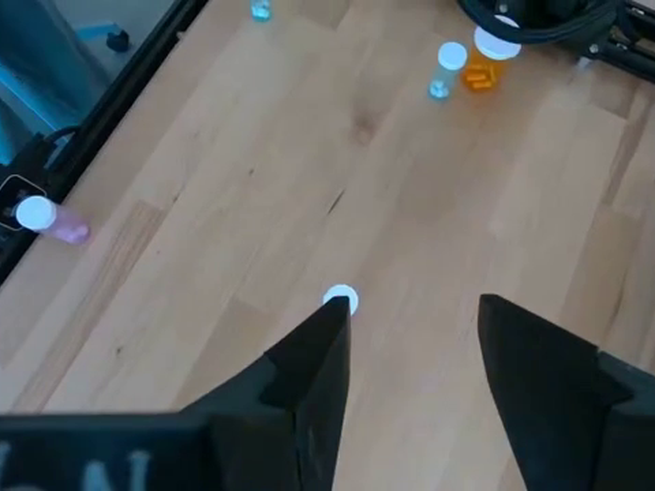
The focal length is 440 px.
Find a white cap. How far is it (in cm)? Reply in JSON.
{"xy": [37, 210], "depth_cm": 35.1}
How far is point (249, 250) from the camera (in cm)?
41.6
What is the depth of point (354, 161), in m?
0.446
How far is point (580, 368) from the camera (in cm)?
6.8
